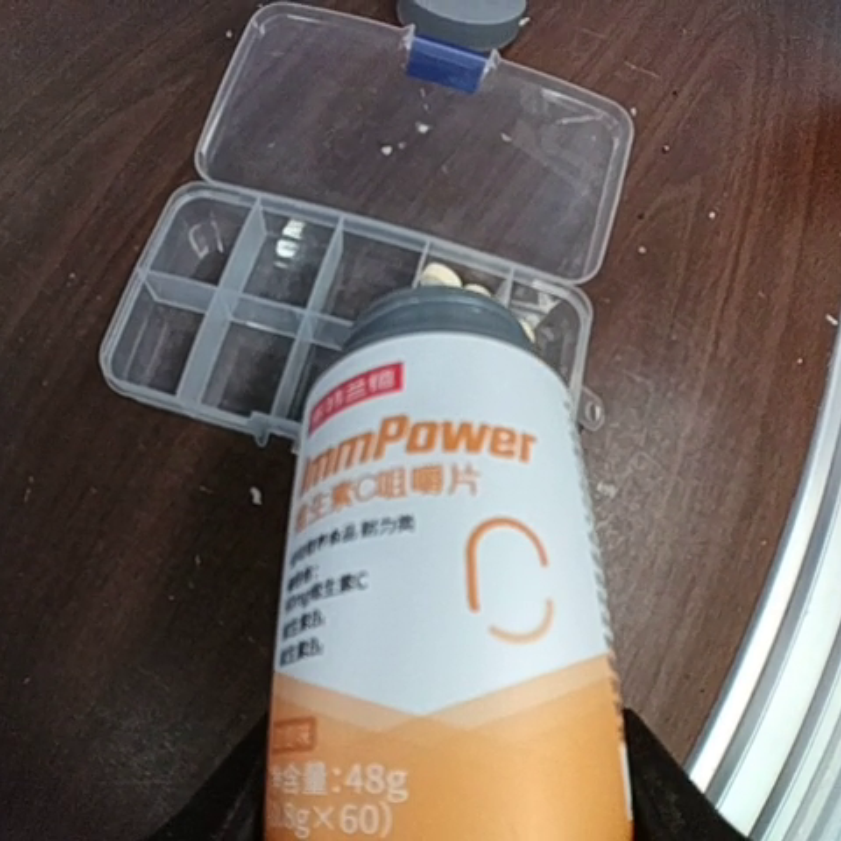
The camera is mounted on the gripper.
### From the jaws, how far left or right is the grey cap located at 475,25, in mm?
right: 9 mm

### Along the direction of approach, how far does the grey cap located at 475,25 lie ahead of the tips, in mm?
around 171 mm

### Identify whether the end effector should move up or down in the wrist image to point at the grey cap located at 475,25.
up

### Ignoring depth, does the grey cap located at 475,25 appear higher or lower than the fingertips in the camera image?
higher

